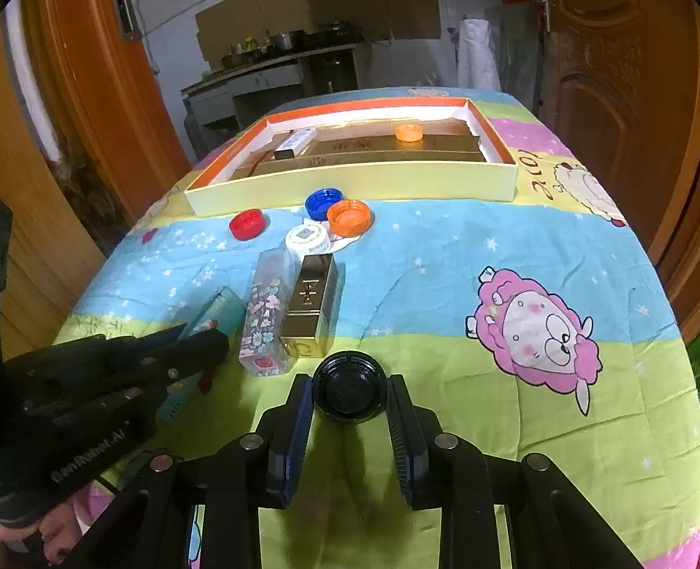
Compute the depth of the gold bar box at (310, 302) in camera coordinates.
155 millimetres
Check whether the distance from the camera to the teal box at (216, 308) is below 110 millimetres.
No
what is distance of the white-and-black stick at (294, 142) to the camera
327 millimetres
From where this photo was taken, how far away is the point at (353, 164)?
221 millimetres
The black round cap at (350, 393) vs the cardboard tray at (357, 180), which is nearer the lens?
The black round cap
